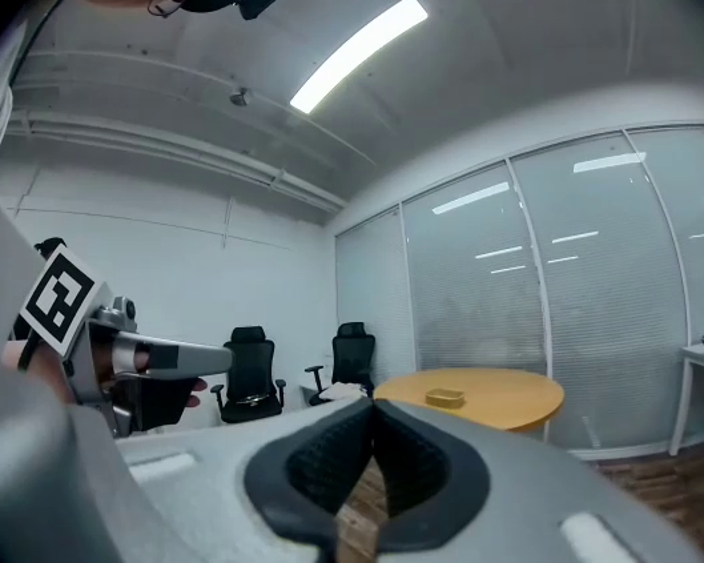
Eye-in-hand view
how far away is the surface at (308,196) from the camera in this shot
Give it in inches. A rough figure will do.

~100 inches

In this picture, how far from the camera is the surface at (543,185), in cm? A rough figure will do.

~107 centimetres

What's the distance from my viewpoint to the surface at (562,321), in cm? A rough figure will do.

~91 centimetres

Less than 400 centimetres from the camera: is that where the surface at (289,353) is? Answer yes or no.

yes

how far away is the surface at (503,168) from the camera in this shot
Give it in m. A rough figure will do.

~1.32 metres

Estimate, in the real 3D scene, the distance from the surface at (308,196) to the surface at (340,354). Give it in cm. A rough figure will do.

~200 centimetres

